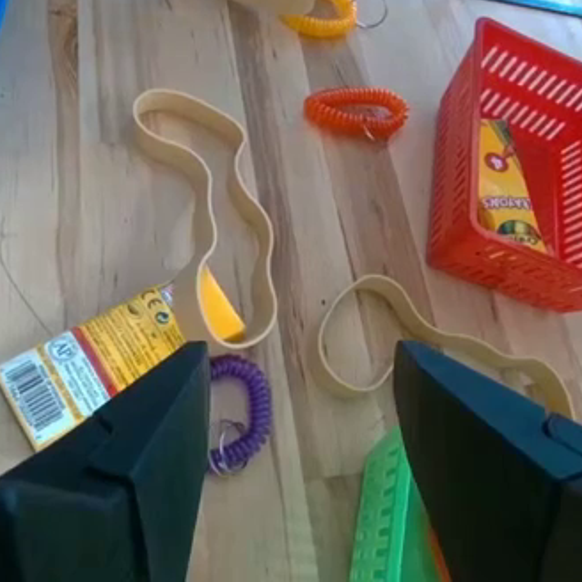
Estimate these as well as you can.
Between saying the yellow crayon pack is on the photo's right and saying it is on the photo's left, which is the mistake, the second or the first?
the first
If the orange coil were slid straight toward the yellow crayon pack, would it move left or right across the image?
left
